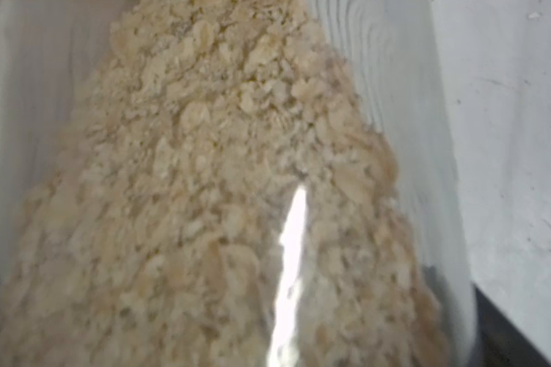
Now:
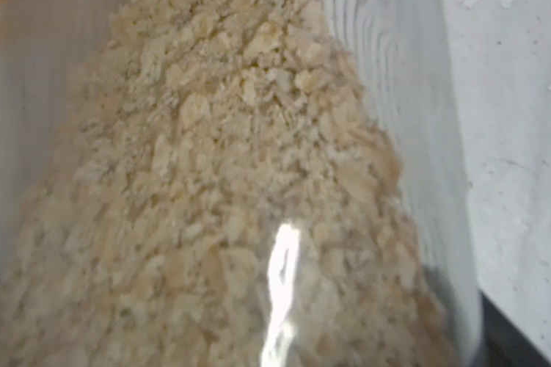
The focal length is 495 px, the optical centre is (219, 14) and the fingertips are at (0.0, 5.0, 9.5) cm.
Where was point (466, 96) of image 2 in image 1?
[452, 24]
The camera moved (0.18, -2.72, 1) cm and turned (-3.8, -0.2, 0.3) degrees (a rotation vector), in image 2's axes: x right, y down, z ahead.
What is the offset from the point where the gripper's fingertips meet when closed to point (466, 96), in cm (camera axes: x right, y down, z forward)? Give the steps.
In image 1: (452, 24)
Lens distortion: small
With the camera's turn undone = (452, 24) rotated by (3.8, 0.2, -0.3) degrees = (454, -10)
Disparity in y = -10 - 96 = -106 px
Pixels from centre = -10 - 14 = -24 px
Depth = (focal length * move down - pixels from centre * move ahead) / disparity = (495 * (-2.72) - (-24) * 1) / (-106) = (-1346.4 - (-24)) / (-106) = -1322.4 / (-106) = 12.5 cm
Right of the camera ≈ 6.2 cm
Down from the camera ≈ 1.9 cm
From the fingertips = (right, down, depth) - fingertips = (6.2, 1.9, 12.5) - (0.0, 5.0, 9.5) = (6.2, -3.1, 3.0) cm
Between the fingers? no
